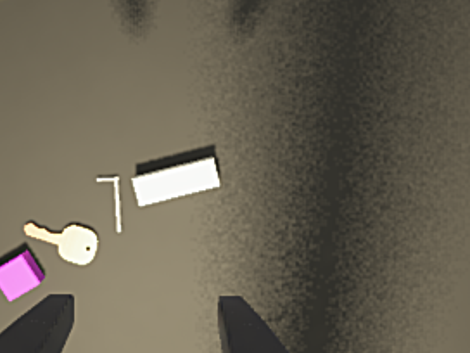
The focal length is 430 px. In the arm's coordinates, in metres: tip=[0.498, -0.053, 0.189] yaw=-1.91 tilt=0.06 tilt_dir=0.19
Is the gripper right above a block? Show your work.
Block: pixel (175, 180)
Spot straight below the gripper: (171, 199)
Gap right in the image ≈ 0.003 m
Gap up in the image ≈ 0.017 m
Image right, in the arm's axes = (cos(yaw), sin(yaw)) = (cos(-1.91), sin(-1.91)) = (-0.333, -0.943)
Image up, in the arm's axes = (-sin(yaw), cos(yaw)) = (0.943, -0.333)
Move = gap right × image right + gap up × image up = 0.003 × (-0.333, -0.943) + 0.017 × (0.943, -0.333) = (0.015, -0.008) m
New position = tip + move = (0.498, -0.053) + (0.015, -0.008) = (0.513, -0.061) m
Length of the move = √(0.015² + (-0.008)²) = 0.017 m
Lined up (within 0.02 m)? 0.017 < 0.02, so yes
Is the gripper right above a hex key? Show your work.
Hex key: pixel (116, 191)
Spot straight below the gripper: (171, 199)
Gap right in the image ≈ -0.040 m
Gap up in the image ≈ 0.006 m
Image right, in the arm's axes = (cos(yaw), sin(yaw)) = (cos(-1.91), sin(-1.91)) = (-0.333, -0.943)
Image up, in the arm's axes = (-sin(yaw), cos(yaw)) = (0.943, -0.333)
Move = gap right × image right + gap up × image up = -0.040 × (-0.333, -0.943) + 0.006 × (0.943, -0.333) = (0.019, 0.036) m
New position = tip + move = (0.498, -0.053) + (0.019, 0.036) = (0.517, -0.017) m
Length of the move = √(0.019² + 0.036²) = 0.041 m
Lined up (within 0.02 m)? 0.041 ≥ 0.02, so no
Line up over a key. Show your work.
Key: pixel (69, 241)
Spot straight below the gripper: (171, 199)
Gap right in the image ≈ -0.075 m
Gap up in the image ≈ -0.032 m
Image right, in the arm's axes = (cos(yaw), sin(yaw)) = (cos(-1.91), sin(-1.91)) = (-0.333, -0.943)
Image up, in the arm's axes = (-sin(yaw), cos(yaw)) = (0.943, -0.333)
Move = gap right × image right + gap up × image up = -0.075 × (-0.333, -0.943) + (-0.032) × (0.943, -0.333) = (-0.005, 0.081) m
New position = tip + move = (0.498, -0.053) + (-0.005, 0.081) = (0.493, 0.028) m
Length of the move = √((-0.005)² + 0.081²) = 0.081 m
Lined up before the move (within 0.02 m)? 0.081 ≥ 0.02, so no
